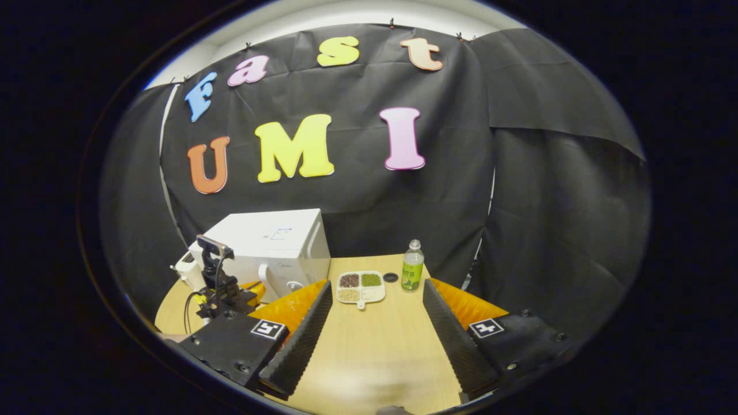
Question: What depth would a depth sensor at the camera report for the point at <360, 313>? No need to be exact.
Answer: About 18 inches.

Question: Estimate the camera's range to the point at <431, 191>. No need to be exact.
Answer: Close to 30 inches.

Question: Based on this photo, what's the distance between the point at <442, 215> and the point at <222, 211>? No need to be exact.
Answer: Best guess: 43 inches.

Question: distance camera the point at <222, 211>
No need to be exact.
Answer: Approximately 28 inches.

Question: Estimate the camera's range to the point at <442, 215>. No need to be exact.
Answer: Its depth is about 32 inches.

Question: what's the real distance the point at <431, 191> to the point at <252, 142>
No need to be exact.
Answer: Around 34 inches, point to point.

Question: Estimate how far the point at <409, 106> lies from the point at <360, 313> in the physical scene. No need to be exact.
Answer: ~35 inches

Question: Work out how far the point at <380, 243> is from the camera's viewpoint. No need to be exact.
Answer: It's 33 inches away.

